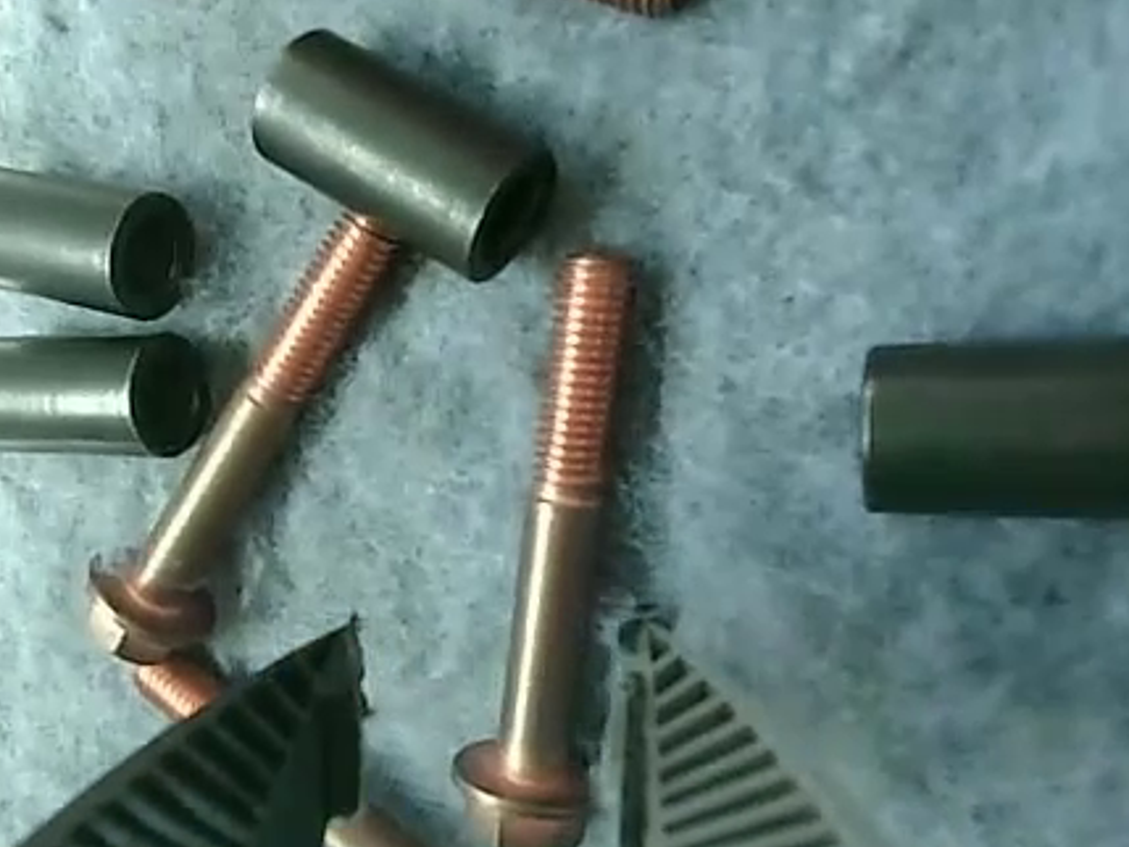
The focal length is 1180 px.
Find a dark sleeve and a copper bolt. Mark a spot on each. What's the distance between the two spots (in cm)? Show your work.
Dark sleeve: pixel (403, 151), depth ≈ 13.8 cm
Copper bolt: pixel (548, 527), depth ≈ 14.4 cm
Difference across the image ≈ 4.7 cm
Depth difference = 14.4 - 13.8 = 0.6 cm
Straight-line distance = √(difference across the image² + depth difference²) = √(4.7² + 0.6²) = 4.7 cm
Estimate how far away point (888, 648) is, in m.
0.136
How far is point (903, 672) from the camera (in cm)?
13.6
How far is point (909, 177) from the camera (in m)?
0.126
